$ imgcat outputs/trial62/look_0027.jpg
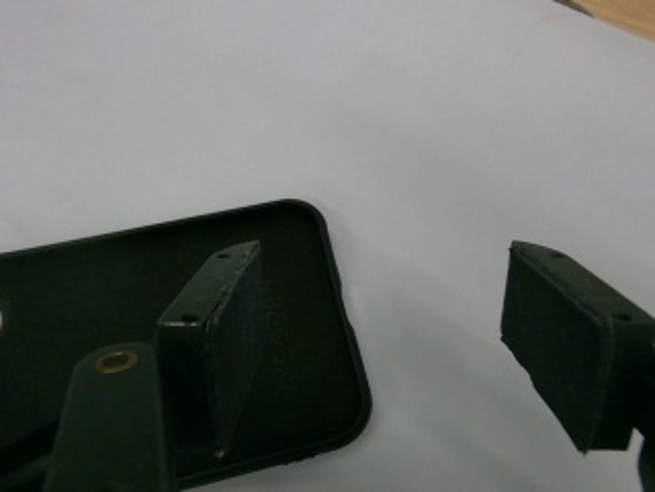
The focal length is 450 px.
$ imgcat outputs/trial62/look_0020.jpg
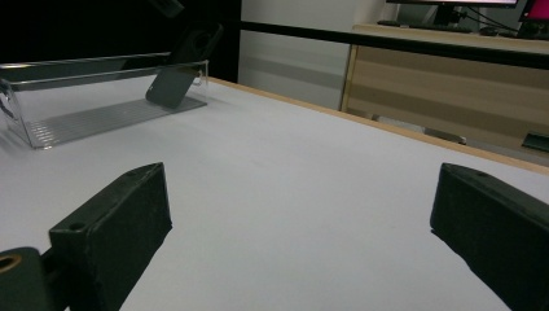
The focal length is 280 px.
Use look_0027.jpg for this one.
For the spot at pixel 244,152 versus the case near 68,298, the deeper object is the spot at pixel 244,152.
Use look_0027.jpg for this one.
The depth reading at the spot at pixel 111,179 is seventeen centimetres.
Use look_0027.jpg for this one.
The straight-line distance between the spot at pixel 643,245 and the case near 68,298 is nineteen centimetres.
